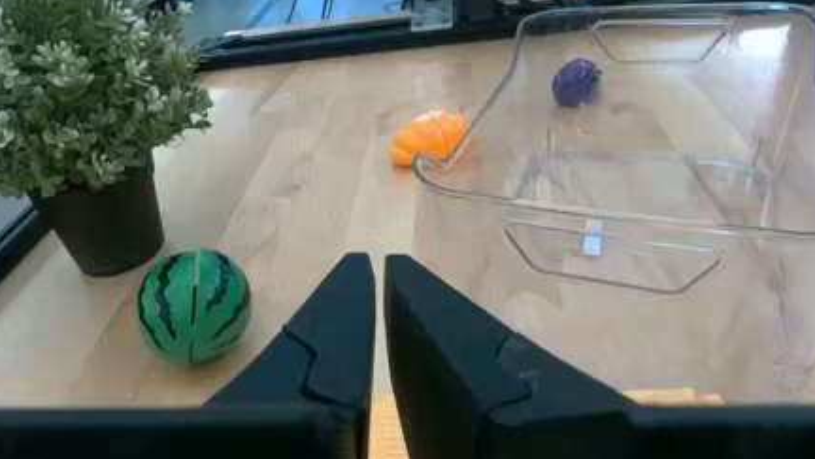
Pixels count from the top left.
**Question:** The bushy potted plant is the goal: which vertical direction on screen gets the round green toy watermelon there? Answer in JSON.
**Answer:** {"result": "up"}

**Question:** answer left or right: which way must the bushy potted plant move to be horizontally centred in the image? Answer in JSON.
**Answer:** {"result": "right"}

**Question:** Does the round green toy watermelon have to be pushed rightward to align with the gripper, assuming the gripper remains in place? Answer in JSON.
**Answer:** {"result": true}

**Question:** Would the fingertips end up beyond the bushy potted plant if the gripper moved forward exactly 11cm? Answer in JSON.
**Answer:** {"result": false}

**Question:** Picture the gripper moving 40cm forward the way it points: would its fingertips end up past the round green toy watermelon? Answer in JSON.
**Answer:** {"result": true}

